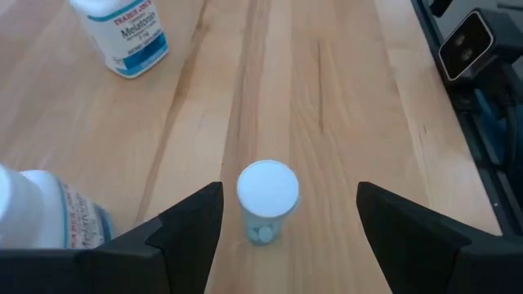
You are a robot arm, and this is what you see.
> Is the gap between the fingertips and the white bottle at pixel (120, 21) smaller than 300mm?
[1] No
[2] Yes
[2]
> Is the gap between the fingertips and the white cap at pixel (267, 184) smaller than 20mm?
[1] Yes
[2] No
[1]
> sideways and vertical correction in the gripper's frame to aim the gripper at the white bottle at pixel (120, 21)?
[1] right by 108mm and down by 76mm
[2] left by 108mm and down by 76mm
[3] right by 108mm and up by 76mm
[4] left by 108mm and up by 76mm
[4]
